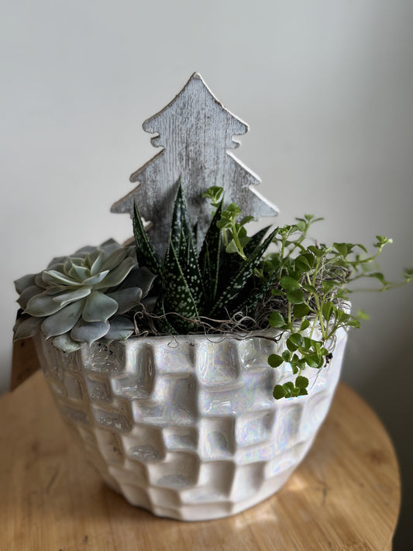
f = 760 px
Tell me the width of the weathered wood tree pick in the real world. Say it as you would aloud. Eleven centimetres
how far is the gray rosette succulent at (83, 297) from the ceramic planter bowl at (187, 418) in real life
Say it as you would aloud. Ten centimetres
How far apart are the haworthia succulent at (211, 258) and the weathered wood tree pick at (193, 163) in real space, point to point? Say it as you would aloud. Seven centimetres
